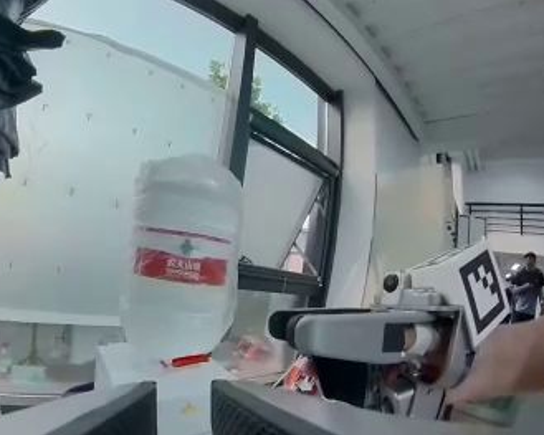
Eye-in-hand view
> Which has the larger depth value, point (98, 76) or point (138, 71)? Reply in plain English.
Of the two, point (98, 76) and point (138, 71), the farther is point (138, 71).
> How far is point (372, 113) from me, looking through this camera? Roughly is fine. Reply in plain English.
From the look of it, point (372, 113) is 180 centimetres from the camera.
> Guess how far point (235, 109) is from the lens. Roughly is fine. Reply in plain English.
The estimated depth of point (235, 109) from the camera is 125 centimetres.
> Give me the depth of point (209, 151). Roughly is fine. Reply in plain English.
The estimated depth of point (209, 151) from the camera is 119 centimetres.
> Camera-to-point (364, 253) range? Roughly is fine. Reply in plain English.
Relative to the camera, point (364, 253) sits at a depth of 161 centimetres.
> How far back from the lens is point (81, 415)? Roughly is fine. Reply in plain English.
From the viewpoint of this photo, point (81, 415) is 5 centimetres away.
